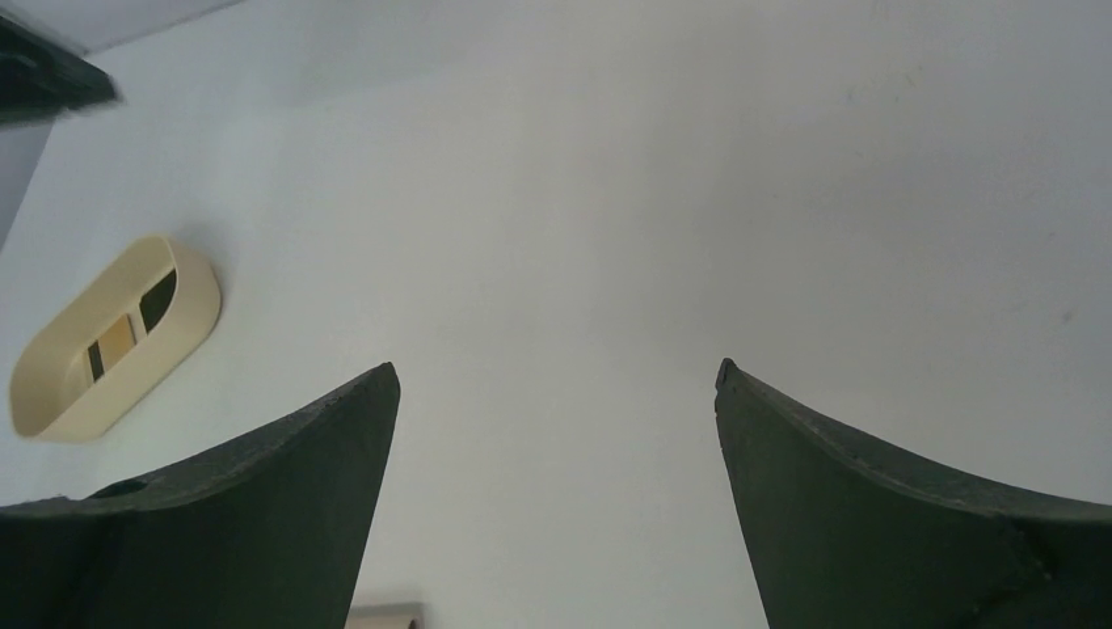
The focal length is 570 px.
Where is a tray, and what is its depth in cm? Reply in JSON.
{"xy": [205, 291], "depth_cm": 44.5}
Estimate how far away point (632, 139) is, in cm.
36.5
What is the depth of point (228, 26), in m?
0.598
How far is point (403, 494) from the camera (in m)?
0.345
